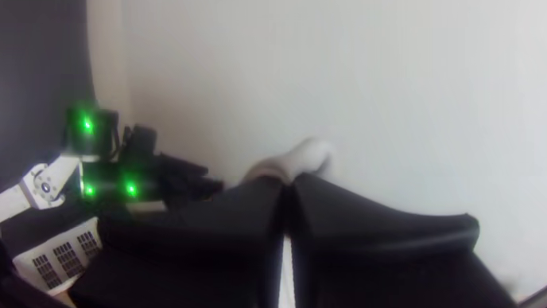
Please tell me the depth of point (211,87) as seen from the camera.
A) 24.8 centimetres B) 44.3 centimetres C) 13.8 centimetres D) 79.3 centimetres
D
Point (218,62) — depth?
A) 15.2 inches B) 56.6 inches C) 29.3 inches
C
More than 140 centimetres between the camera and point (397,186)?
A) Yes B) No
B
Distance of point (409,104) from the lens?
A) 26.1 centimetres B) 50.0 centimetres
B
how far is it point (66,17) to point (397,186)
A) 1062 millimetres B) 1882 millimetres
B
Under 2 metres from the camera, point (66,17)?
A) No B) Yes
B
